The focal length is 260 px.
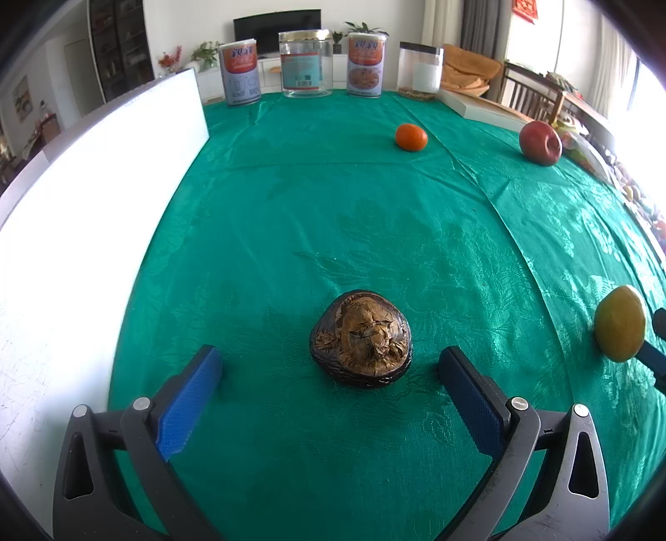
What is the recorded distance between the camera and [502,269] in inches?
5.65

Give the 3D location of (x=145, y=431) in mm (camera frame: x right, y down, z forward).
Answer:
(-53, 45, 49)

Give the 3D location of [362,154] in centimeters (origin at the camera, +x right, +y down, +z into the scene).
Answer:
(3.1, -11.6, 22.4)

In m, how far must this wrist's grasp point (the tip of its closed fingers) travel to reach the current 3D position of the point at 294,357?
0.023

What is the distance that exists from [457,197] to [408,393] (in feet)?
0.526

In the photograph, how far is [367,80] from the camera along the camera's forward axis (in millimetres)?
334

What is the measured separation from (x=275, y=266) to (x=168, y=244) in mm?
86

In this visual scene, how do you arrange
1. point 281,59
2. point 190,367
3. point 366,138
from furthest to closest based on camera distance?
point 281,59 > point 366,138 > point 190,367

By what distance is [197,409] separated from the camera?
8.0cm

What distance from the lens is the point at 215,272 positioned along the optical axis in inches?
5.60

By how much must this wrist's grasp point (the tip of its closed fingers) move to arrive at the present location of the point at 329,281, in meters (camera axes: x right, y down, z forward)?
(0.000, -0.032, 0.008)

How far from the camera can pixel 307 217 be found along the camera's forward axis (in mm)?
169

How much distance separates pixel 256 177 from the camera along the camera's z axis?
201 millimetres

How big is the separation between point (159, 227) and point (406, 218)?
0.615 feet

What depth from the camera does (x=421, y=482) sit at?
7.7cm

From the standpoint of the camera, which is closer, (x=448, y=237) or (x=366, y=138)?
(x=448, y=237)

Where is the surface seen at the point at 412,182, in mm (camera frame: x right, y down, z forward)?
(69, -78, 197)

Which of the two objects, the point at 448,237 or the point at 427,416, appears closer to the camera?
the point at 427,416

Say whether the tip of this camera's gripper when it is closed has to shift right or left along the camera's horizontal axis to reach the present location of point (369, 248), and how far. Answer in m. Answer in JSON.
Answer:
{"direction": "right", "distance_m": 0.024}

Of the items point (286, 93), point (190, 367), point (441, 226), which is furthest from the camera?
point (286, 93)

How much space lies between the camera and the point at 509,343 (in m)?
0.113

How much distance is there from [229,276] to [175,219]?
0.280 feet

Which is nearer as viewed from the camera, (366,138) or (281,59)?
(366,138)

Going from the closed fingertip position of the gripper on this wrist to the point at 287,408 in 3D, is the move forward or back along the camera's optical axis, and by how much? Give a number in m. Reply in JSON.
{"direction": "back", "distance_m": 0.031}

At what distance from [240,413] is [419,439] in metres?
0.079

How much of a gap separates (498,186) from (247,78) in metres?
0.396

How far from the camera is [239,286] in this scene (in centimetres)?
13.7
